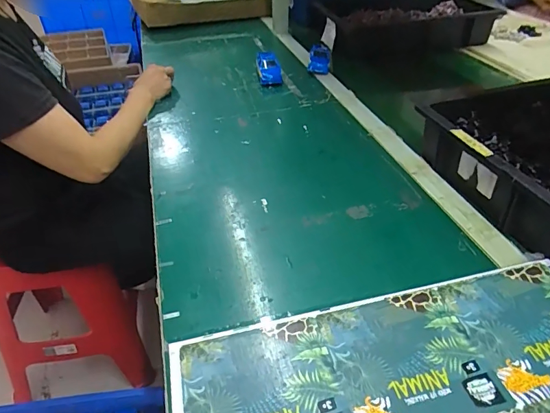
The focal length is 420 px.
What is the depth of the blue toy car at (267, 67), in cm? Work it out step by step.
Opposite edges: (269, 51), (269, 86)
Actual size: about 7.8 cm
Apparent size = 86 - 51 = 35 px
Distance = focal length * actual size / apparent size = 420 * 7.8 / 35 = 93.6 cm
